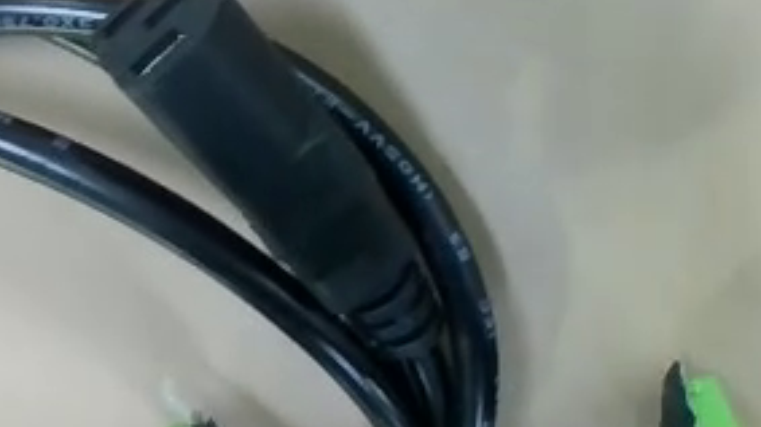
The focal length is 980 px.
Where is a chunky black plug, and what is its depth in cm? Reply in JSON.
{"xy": [184, 49], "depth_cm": 9.6}
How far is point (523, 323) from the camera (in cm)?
14.8
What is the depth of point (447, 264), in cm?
13.3
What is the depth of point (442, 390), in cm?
14.1
